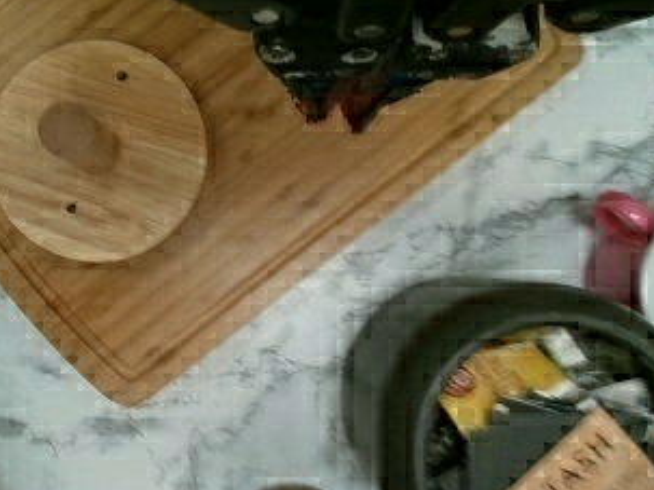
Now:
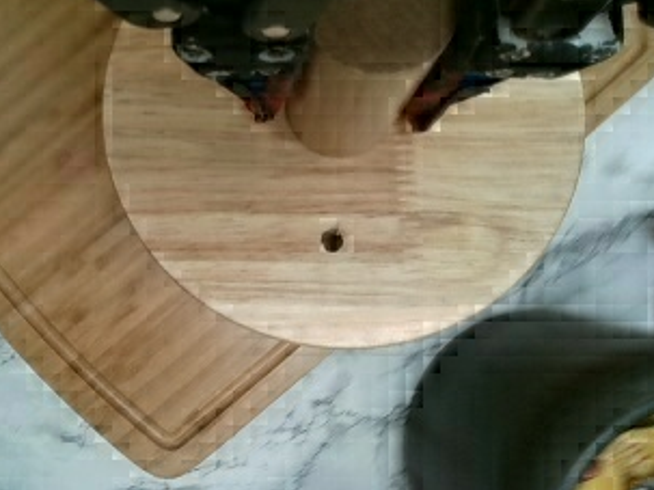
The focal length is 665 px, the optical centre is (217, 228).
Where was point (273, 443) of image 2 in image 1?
[223, 384]
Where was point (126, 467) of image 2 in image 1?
[92, 397]
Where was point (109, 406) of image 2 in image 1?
[79, 340]
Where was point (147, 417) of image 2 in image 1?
[112, 352]
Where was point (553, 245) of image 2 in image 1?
[479, 221]
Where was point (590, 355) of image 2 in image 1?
[467, 289]
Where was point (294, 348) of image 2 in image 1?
[240, 298]
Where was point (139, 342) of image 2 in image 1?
[107, 286]
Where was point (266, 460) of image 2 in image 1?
[216, 400]
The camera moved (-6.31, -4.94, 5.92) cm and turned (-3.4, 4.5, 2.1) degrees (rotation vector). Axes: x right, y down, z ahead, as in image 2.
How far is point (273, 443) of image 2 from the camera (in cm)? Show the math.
In image 1: (223, 384)
Lens distortion: small
Corrected for the turn = (223, 384) rotated by (3.4, -4.5, -2.1) degrees = (176, 344)
Parallax in y = 344 - 443 = -99 px
Pixels from centre = 344 - 228 = 116 px
Depth = (focal length * move down - pixels from centre * move ahead) / parallax = (665 * (-4.94) - 116 * 5.92) / (-99) = (-3285.1 - 686.72) / (-99) = -3971.82 / (-99) = 40.1 cm
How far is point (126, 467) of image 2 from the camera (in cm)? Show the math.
In image 1: (92, 397)
Lens distortion: small
Corrected for the turn = (92, 397) rotated by (3.4, -4.5, -2.1) degrees = (45, 364)
Parallax in y = 364 - 467 = -103 px
Pixels from centre = 364 - 228 = 136 px
Depth = (focal length * move down - pixels from centre * move ahead) / parallax = (665 * (-4.94) - 136 * 5.92) / (-103) = (-3285.1 - 805.12) / (-103) = -4090.22 / (-103) = 39.7 cm
